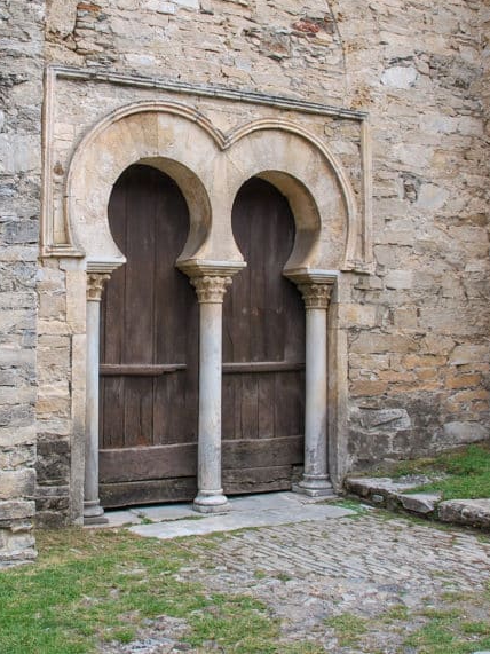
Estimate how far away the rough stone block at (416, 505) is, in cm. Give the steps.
Opposite edges: (397, 497), (438, 502)
Real size ≈ 31.3 cm
Size in pixels = √((438 − 397)² + (502 − 497)²) = 41 px
Focal length ≈ 870 px
Distance = focal length × real size / size in pixels = 870 × 31.3 / 41 = 664.2 cm
